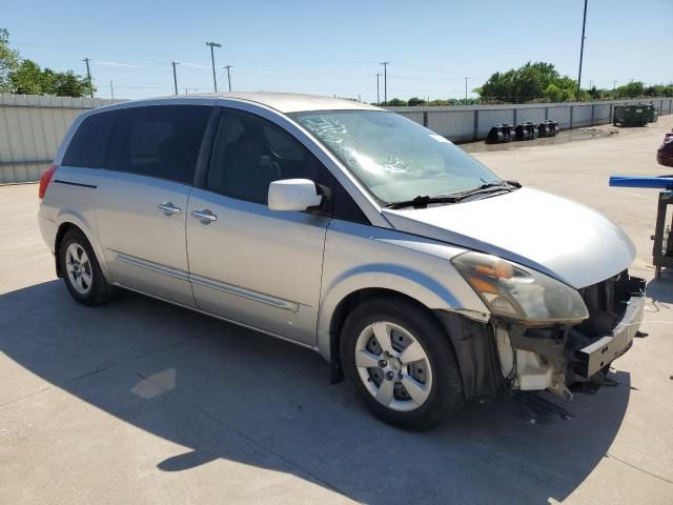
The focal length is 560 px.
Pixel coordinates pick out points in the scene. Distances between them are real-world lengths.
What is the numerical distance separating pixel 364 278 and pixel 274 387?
108 cm

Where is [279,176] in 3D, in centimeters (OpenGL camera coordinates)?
(-36, 48, -355)

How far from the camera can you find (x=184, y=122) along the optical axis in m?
4.11

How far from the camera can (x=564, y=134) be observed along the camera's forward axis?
129ft

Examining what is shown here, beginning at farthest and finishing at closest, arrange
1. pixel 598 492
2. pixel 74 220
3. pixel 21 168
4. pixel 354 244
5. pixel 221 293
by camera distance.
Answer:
pixel 21 168 > pixel 74 220 > pixel 221 293 > pixel 354 244 > pixel 598 492

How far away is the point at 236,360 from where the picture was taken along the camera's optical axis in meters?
4.00

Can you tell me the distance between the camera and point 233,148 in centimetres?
380

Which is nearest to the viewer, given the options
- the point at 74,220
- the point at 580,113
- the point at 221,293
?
the point at 221,293

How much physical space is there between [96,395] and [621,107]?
162ft

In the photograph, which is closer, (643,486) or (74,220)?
(643,486)

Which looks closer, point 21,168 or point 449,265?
point 449,265

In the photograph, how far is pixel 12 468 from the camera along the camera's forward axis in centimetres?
282

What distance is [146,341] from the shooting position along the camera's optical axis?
171 inches

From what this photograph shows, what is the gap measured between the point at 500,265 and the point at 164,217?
2.43 m

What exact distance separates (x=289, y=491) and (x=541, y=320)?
1.41 m

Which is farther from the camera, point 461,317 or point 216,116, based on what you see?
point 216,116

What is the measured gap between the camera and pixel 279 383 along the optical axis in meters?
3.65

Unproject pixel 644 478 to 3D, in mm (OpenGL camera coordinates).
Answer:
(1456, -1068, -2660)

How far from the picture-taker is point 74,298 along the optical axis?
516 centimetres

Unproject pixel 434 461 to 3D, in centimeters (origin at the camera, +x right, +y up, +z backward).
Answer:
(49, -105, -281)

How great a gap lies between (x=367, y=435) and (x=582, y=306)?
129cm

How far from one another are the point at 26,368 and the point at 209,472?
194 centimetres

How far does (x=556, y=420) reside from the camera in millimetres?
3023
